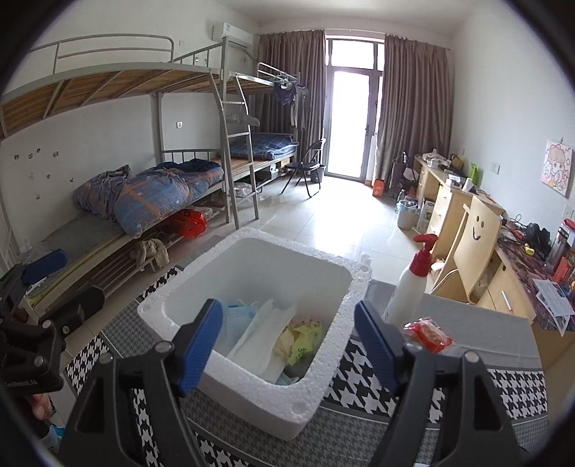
- How far back from the lens is pixel column 381, row 202 in meters? Answer in JSON.
- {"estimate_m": 2.91}
- Give me the depth of pixel column 208, row 223. I need it in meters. Answer in JSON.
- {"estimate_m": 2.12}
- Report the depth value at pixel column 348, row 251. I need it in meters. Answer in JSON.
- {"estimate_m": 1.89}
- Is pixel column 212, row 368 more in the foreground than pixel column 257, row 260? Answer in JSON.
- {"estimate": true}
- distance pixel column 212, row 368 and pixel column 208, row 223
I need it in meters. Answer in JSON.
- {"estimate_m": 2.16}
- Where along the depth axis is pixel column 472, row 189, counting from the camera in meters? Answer in JSON.
- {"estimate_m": 1.33}
- How far back from the lens is pixel column 211, row 364 in meters? Answer in JSON.
- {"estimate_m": 0.13}
